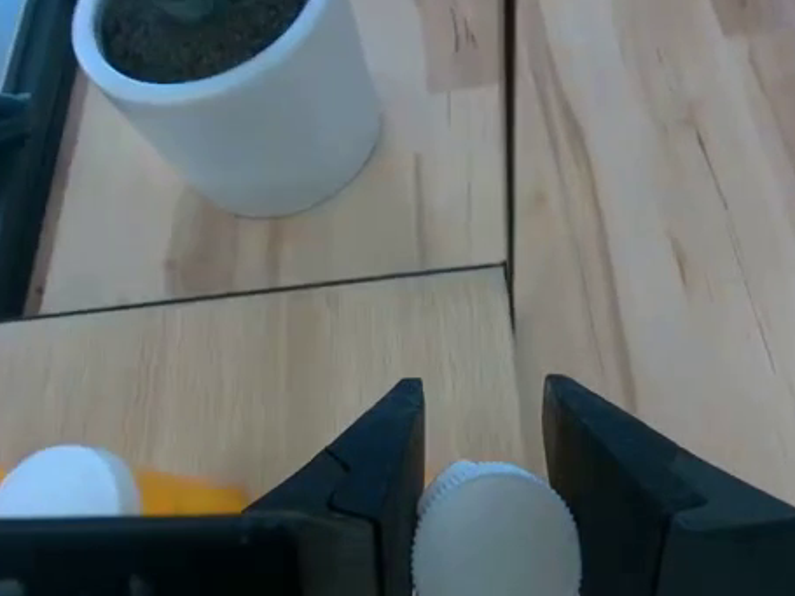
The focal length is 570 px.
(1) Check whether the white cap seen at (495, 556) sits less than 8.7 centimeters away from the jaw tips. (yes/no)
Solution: Yes
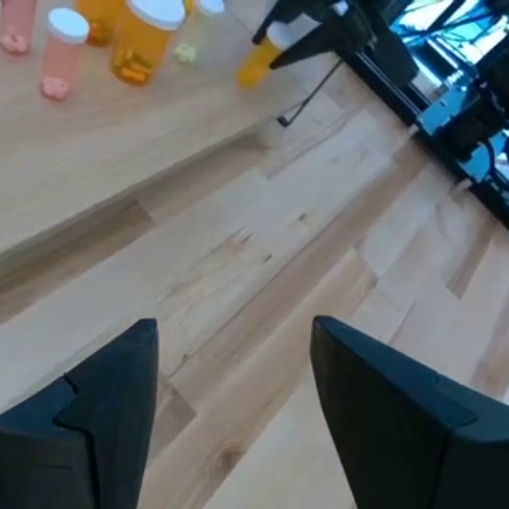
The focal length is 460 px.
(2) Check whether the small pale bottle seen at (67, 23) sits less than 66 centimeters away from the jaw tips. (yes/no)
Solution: Yes
